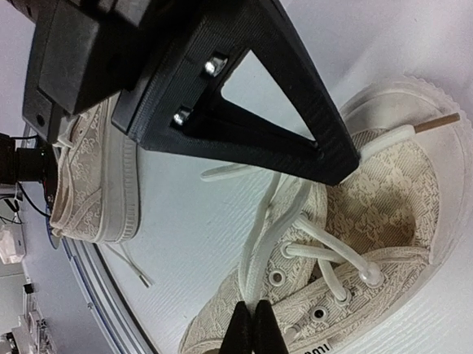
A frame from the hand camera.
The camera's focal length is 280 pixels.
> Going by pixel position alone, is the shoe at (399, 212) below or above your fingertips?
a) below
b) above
b
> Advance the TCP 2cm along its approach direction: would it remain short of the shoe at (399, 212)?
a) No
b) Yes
b
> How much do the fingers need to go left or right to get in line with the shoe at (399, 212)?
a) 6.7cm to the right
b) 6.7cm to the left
a
